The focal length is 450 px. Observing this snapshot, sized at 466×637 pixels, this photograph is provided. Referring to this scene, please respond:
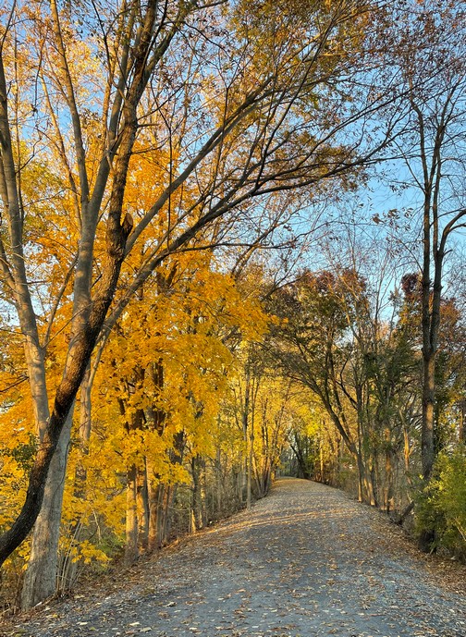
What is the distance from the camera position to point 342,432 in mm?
20531

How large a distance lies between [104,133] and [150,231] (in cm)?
276

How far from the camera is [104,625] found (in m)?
4.63

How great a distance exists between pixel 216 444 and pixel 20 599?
11.1 m

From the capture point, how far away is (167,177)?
926 centimetres

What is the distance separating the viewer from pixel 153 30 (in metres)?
5.21

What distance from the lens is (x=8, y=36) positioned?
622 cm

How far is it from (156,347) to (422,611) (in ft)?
19.5

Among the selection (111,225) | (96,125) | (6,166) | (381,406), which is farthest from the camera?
(381,406)

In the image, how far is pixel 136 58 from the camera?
16.8 ft

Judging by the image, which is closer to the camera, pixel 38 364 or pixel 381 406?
pixel 38 364

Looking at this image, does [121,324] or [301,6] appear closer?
[301,6]

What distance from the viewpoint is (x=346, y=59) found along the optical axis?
5973 millimetres

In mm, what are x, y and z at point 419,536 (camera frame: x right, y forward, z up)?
(4316, 10312, -5055)

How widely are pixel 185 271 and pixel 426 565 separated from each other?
7626mm

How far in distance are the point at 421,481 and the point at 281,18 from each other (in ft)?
31.8

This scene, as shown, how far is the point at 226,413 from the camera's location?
22.8m

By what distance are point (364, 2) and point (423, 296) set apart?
23.4 ft

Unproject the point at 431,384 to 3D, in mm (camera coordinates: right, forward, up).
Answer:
(4800, 10773, -1589)

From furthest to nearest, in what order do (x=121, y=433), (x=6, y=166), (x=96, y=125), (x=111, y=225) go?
(x=121, y=433), (x=96, y=125), (x=6, y=166), (x=111, y=225)

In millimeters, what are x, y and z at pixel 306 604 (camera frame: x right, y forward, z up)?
(902, 5465, -3507)

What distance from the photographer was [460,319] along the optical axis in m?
17.2

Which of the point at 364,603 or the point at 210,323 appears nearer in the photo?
the point at 364,603
